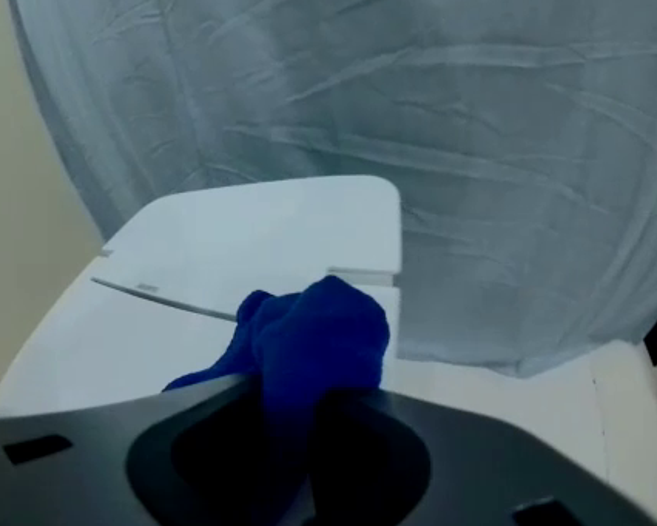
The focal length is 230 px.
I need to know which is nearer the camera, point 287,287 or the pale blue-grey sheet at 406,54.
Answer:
Point 287,287 is nearer the lens.
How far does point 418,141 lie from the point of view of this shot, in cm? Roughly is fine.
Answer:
Approximately 31 centimetres.
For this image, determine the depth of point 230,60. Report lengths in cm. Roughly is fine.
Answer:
Around 27 centimetres.
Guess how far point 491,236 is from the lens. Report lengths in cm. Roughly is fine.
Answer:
Depth: 37 centimetres.
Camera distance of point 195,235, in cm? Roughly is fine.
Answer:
Its depth is about 23 centimetres.
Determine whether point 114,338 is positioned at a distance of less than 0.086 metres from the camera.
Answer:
No
